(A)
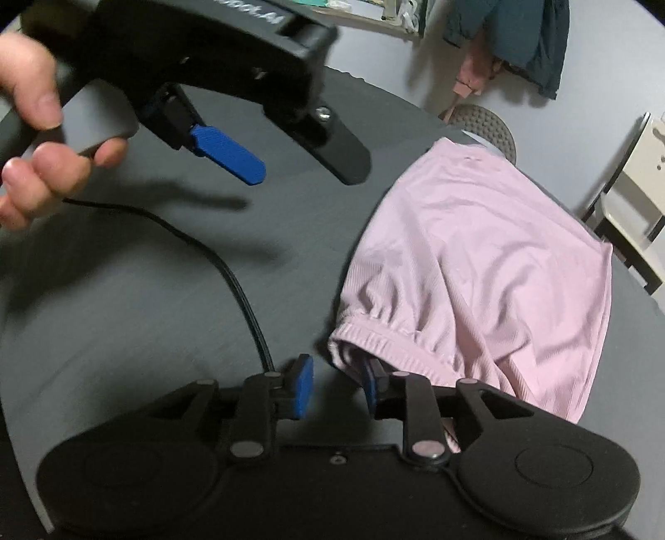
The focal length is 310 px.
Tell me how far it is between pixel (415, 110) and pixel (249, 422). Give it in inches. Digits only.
21.6

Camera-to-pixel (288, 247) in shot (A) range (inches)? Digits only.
7.9

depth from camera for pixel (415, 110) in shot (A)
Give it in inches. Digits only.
18.3

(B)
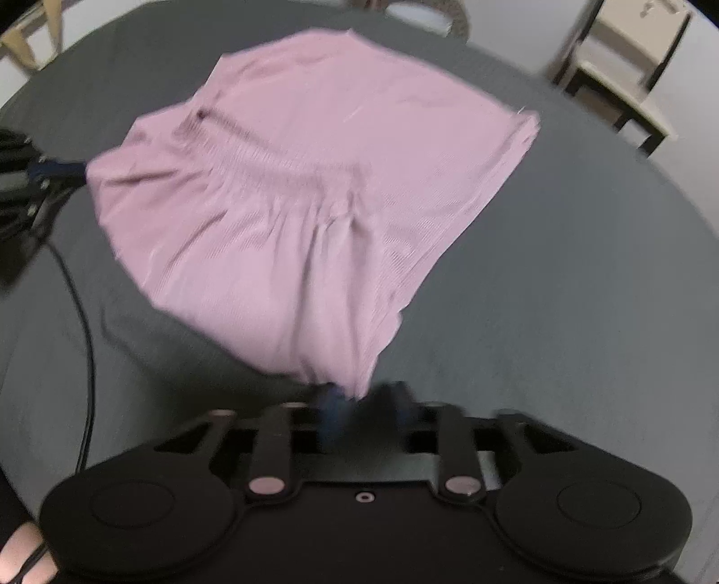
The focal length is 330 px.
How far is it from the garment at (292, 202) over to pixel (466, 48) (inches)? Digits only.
15.0

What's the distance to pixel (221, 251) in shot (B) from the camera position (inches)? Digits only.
6.4

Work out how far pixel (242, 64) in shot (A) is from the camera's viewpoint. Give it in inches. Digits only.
2.5

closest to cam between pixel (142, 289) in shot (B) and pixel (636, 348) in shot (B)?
pixel (142, 289) in shot (B)

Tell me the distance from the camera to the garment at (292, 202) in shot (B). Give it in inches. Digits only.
7.0

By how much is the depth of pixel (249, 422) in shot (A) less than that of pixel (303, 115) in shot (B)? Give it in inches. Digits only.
6.4

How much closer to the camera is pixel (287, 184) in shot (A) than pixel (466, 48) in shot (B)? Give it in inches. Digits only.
3.5

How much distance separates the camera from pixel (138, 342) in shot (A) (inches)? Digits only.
5.3

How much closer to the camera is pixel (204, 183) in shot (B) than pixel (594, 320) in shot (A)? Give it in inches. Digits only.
1.9

